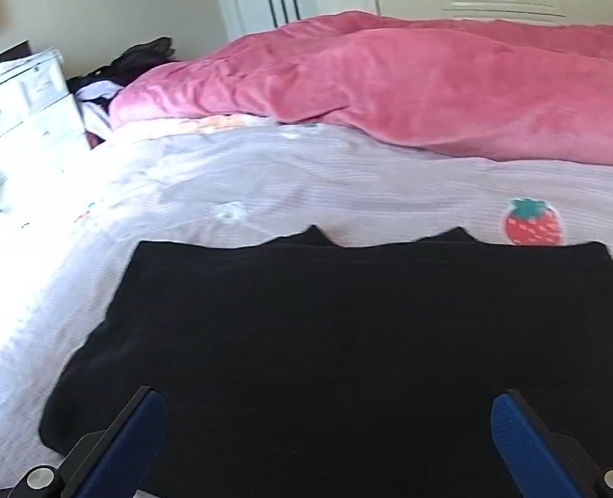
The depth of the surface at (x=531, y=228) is 330 mm.
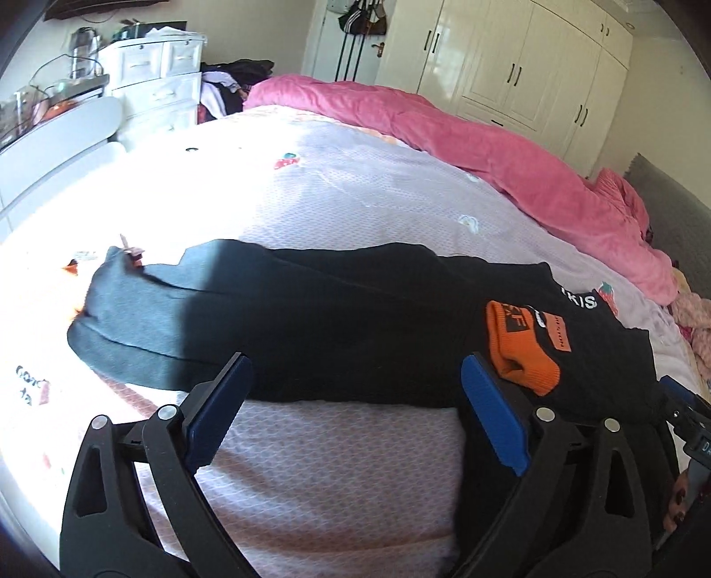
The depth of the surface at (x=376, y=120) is 602 mm.
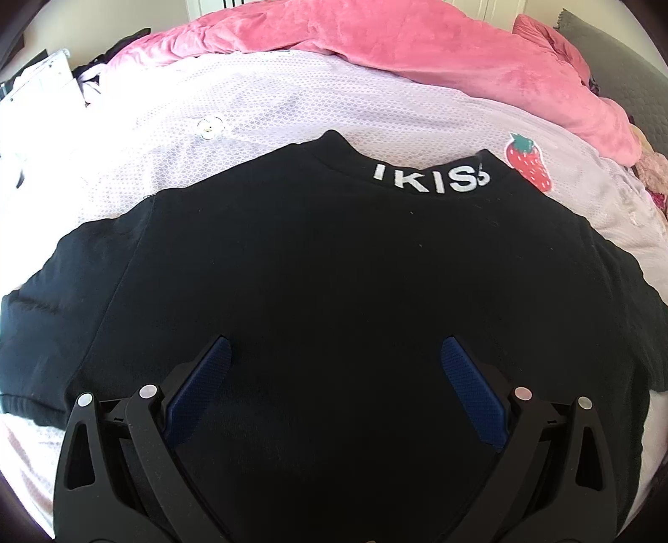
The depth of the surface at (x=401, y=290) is 120 mm.
